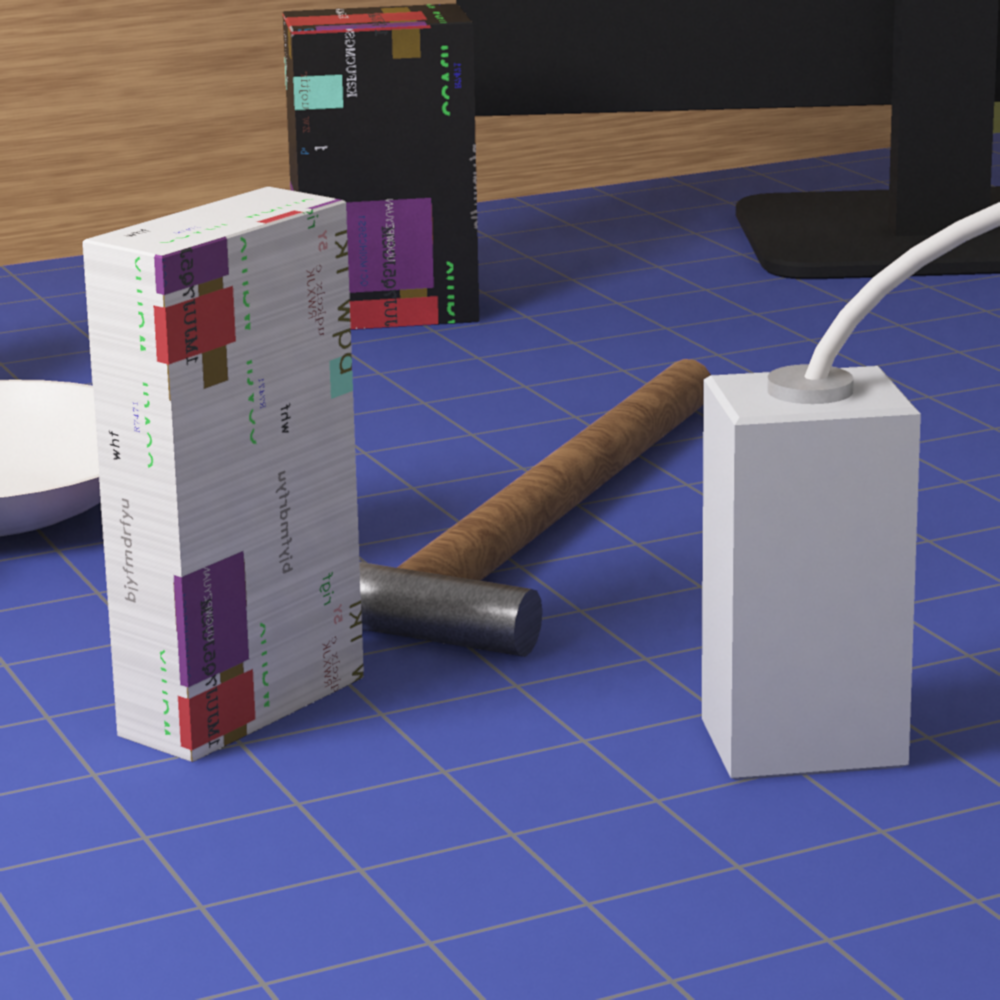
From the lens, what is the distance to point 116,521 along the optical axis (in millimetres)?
1008

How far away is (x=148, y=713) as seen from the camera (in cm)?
102.7

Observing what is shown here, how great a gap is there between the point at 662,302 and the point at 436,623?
505 millimetres

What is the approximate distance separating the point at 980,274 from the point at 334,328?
67.2 cm

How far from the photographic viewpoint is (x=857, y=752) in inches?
39.33

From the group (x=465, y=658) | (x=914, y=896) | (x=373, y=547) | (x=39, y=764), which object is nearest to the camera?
(x=914, y=896)

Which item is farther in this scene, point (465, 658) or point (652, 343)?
point (652, 343)

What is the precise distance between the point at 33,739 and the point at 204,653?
7.9 cm

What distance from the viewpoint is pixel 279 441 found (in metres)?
1.02

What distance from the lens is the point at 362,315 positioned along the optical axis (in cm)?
152.9

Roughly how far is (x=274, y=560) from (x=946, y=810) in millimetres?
257

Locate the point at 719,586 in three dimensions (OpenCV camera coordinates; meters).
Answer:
(0.077, 0.030, 0.995)

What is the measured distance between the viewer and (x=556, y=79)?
5.392 feet

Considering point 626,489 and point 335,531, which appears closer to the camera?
point 335,531

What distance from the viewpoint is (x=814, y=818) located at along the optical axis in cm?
96.9

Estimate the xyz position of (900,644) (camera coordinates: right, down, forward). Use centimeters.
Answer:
(13.9, 5.0, 98.7)

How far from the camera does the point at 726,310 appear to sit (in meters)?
1.55
